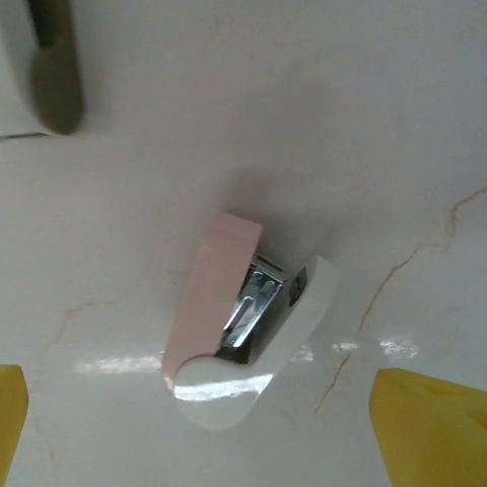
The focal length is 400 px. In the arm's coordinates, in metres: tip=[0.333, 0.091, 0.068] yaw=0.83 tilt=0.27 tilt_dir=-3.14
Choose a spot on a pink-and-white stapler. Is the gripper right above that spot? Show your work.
Pink-and-white stapler: pixel (246, 325)
Where the gripper would land: (216, 327)
Offset right in the picture ≈ 0.009 m
Offset up in the picture ≈ -0.001 m
Picture right, in the arm's axes = (cos(yaw), sin(yaw)) = (cos(0.83), sin(0.83)) = (0.675, 0.738)
Picture up, in the arm's axes = (-sin(yaw), cos(yaw)) = (-0.738, 0.675)
Move = offset right × picture right + offset up × picture up = 0.009 × (0.675, 0.738) + (-0.001) × (-0.738, 0.675) = (0.007, 0.006) m
New position = tip + move = (0.333, 0.091) + (0.007, 0.006) = (0.340, 0.097) m
Length of the move = √(0.007² + 0.006²) = 0.009 m
Lined up (within 0.02 m)? 0.009 < 0.02, so yes
